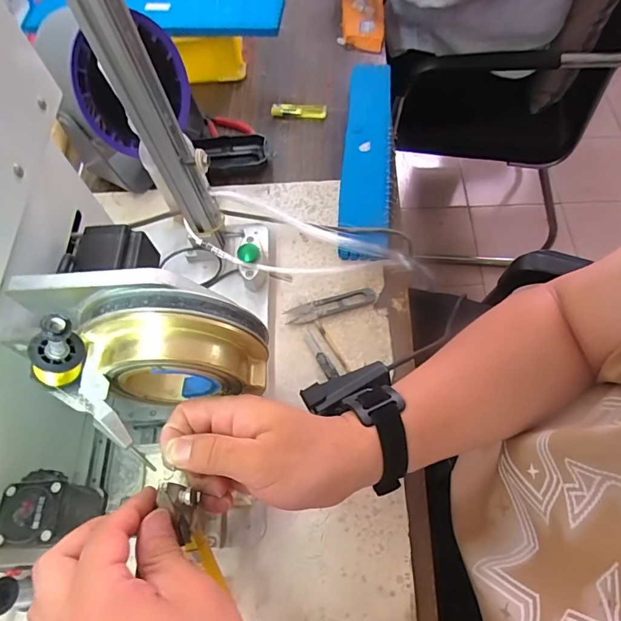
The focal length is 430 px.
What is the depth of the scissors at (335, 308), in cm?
48.3
